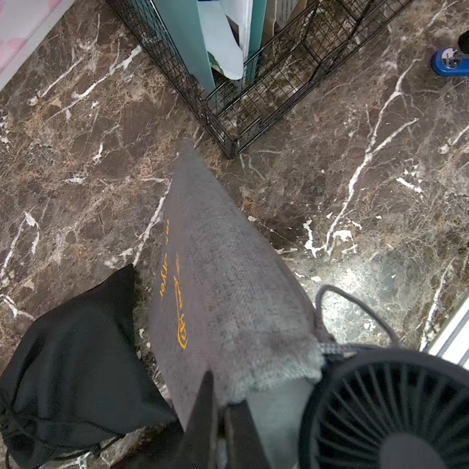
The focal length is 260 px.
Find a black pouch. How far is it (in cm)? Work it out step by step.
Position in the image: (76, 393)
Opposite edges: (50, 311), (103, 441)
Span in pixels = sqrt((103 - 50)^2 + (441 - 311)^2) = 140 px
Actual span ≈ 15.9 cm
Depth = focal length * actual span / span in pixels = 260 * 15.9 / 140 = 29.5 cm
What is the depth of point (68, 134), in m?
0.387
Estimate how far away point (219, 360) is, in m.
0.083
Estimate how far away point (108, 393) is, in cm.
29.8
